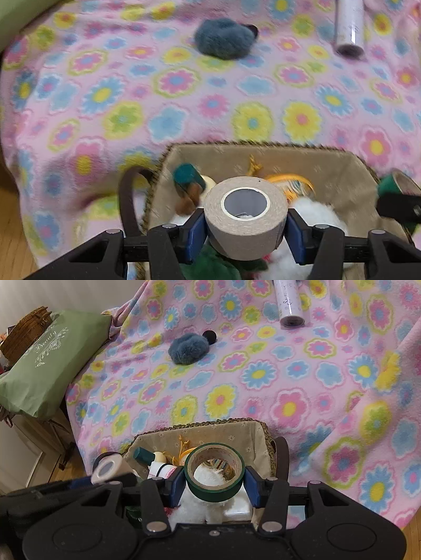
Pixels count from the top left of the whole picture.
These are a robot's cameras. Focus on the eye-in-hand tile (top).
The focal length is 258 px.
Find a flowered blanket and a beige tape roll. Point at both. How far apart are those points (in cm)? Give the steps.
Flowered blanket: pixel (211, 96), depth ≈ 32.7 cm
Beige tape roll: pixel (245, 223), depth ≈ 12.7 cm
Offset across the image ≈ 12.0 cm
Depth offset = 32.7 - 12.7 = 20.0 cm
Distance = sqrt(offset across the image^2 + depth offset^2) = sqrt(12.0^2 + 20.0^2) = 23.3 cm
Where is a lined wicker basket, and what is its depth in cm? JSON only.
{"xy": [352, 178], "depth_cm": 29.6}
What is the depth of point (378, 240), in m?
0.09
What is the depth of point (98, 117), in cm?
28.4
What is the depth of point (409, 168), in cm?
31.1
